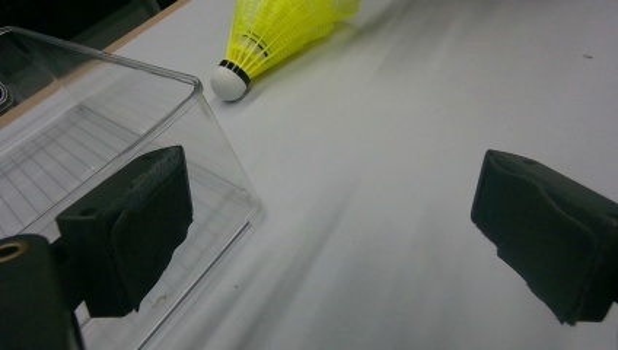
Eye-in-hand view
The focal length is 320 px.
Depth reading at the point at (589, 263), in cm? 6.1
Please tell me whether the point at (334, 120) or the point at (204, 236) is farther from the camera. point at (334, 120)
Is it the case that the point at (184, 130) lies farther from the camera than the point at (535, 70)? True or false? false
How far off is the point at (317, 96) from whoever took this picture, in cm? 23.0
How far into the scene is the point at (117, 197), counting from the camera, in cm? 6.7
